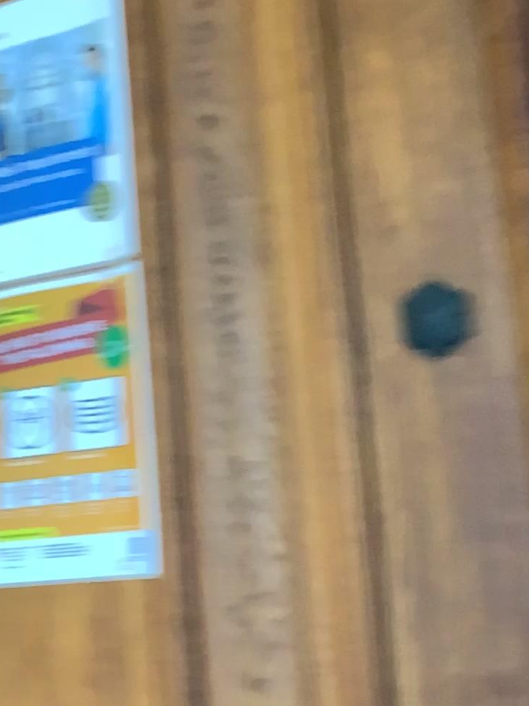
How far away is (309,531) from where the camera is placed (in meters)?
1.01

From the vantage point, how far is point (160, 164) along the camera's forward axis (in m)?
1.11

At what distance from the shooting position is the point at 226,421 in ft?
3.50

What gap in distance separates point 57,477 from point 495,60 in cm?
57

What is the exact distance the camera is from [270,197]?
1079 millimetres

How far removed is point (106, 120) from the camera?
116cm

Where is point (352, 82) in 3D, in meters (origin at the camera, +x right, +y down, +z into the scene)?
(0.08, -0.24, 1.04)

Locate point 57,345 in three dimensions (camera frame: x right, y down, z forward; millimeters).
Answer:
(-207, -8, 1159)

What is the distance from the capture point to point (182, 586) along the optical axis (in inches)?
41.3

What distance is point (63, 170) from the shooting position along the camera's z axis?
3.86 ft

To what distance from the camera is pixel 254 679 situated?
1.03 meters

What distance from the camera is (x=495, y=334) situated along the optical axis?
97 centimetres

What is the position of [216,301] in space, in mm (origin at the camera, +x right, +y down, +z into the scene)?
(-45, -48, 1081)
